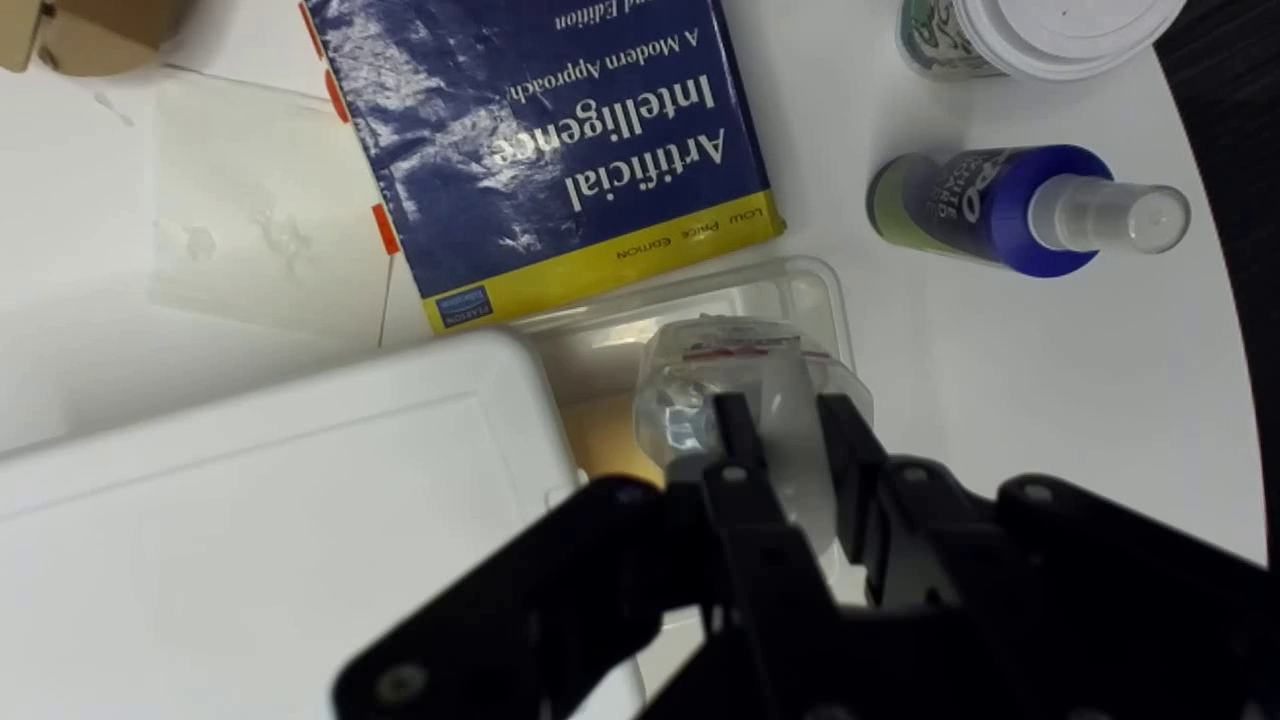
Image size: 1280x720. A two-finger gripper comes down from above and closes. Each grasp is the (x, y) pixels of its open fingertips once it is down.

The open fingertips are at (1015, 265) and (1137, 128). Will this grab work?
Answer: Yes

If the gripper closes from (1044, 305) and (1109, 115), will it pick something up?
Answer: Yes

